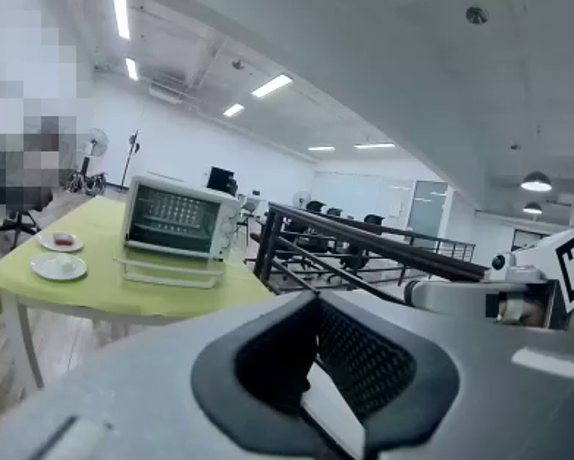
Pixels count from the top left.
(1) Does this frame include the oven?
Solution: yep
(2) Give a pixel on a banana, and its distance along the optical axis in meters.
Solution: banana not found
(3) what is distance between the spot at pixel (x=175, y=313) and the spot at pixel (x=423, y=203)
(Unit: meters) Just the number.
Solution: 5.71
(4) Distance of the spot at pixel (x=140, y=50) from the lens? (Unit: meters) Just the number.
Solution: 3.55
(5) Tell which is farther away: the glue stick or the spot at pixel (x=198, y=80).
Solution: not in frame
